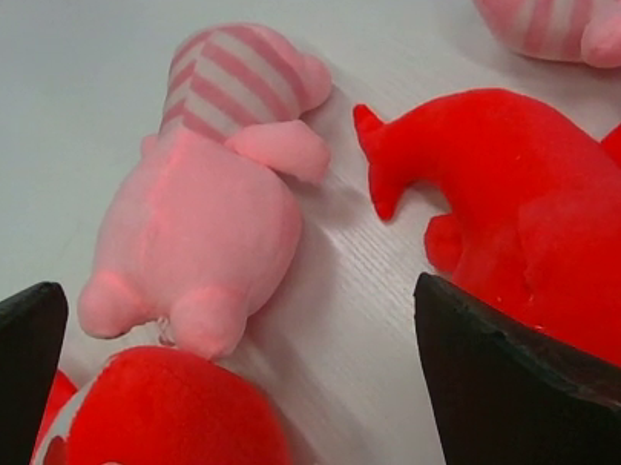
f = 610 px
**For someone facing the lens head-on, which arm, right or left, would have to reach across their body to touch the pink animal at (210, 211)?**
Left

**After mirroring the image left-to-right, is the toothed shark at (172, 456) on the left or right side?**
Right

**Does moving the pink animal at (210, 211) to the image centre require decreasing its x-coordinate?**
No

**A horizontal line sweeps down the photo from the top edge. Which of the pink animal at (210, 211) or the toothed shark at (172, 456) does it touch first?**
The pink animal

